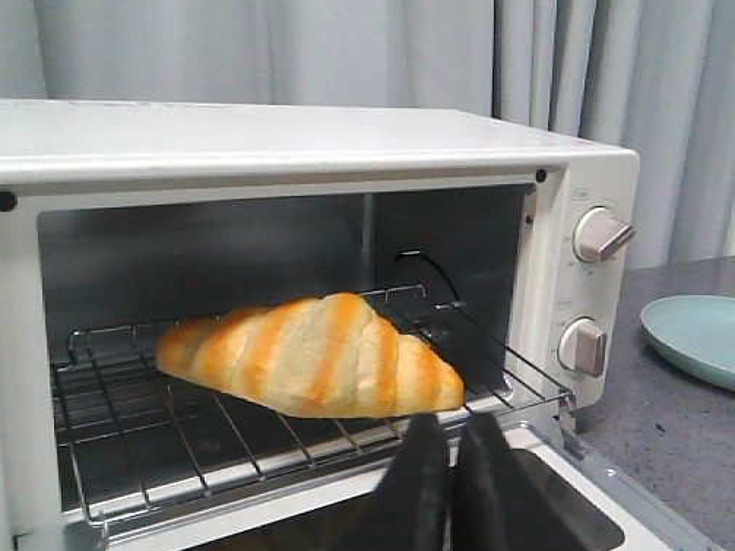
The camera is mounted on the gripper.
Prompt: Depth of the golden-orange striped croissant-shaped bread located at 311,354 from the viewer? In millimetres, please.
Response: The distance between the lens and the golden-orange striped croissant-shaped bread located at 311,354 is 344 millimetres.

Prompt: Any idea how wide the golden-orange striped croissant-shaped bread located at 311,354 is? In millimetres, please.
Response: The width across the golden-orange striped croissant-shaped bread located at 311,354 works out to 61 millimetres.

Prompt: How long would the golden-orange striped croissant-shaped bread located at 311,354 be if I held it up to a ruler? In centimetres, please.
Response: A ruler laid along the golden-orange striped croissant-shaped bread located at 311,354 would read about 14.7 centimetres.

